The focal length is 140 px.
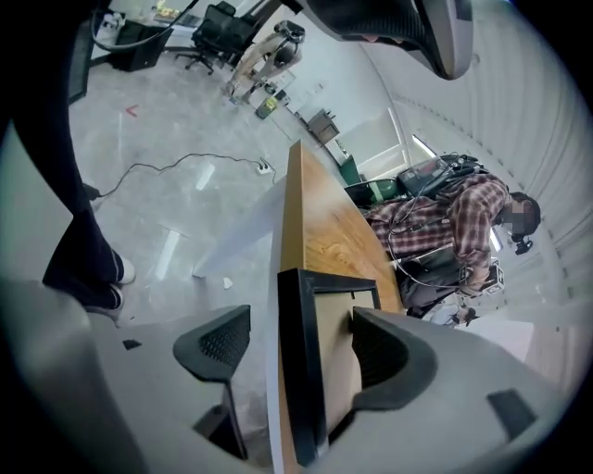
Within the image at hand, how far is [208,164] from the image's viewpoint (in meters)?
0.926

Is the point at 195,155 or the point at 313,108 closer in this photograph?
the point at 195,155

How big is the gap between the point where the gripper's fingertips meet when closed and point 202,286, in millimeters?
780

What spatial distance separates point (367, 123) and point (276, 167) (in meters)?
4.257

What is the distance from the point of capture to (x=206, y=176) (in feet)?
2.876

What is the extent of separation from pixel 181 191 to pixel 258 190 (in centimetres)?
67.5

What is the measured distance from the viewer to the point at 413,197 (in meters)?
0.531

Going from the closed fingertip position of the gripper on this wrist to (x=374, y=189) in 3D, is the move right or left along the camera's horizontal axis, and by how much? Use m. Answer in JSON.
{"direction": "right", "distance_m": 0.406}

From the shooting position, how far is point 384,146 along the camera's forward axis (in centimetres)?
414.9

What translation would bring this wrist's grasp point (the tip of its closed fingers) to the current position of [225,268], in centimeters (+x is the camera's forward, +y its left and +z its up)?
(67.9, 44.9, -13.0)

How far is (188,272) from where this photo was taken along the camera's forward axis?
0.614 meters

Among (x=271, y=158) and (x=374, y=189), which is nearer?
(x=374, y=189)

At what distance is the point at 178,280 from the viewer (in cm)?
56.0

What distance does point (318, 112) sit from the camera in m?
3.352

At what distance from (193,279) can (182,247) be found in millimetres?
182

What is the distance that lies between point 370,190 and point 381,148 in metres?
5.357

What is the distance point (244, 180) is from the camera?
1.165m

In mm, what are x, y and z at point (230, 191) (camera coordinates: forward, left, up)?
(1007, 554, 372)

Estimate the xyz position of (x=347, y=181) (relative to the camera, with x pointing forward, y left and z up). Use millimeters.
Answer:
(5056, -1845, 2186)

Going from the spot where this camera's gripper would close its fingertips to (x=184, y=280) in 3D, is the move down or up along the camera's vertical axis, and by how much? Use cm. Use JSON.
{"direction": "down", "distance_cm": 16.9}

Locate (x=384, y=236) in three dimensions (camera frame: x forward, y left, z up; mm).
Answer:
(587, -390, 7)

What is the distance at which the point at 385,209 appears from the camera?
1.969ft

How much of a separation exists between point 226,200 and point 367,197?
3.141 feet

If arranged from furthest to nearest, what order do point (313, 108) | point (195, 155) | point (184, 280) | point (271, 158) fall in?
point (313, 108) → point (271, 158) → point (195, 155) → point (184, 280)

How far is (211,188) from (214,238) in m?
0.394

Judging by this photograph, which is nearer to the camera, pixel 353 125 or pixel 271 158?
pixel 271 158

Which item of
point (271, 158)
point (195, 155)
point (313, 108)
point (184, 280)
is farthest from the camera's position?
point (313, 108)
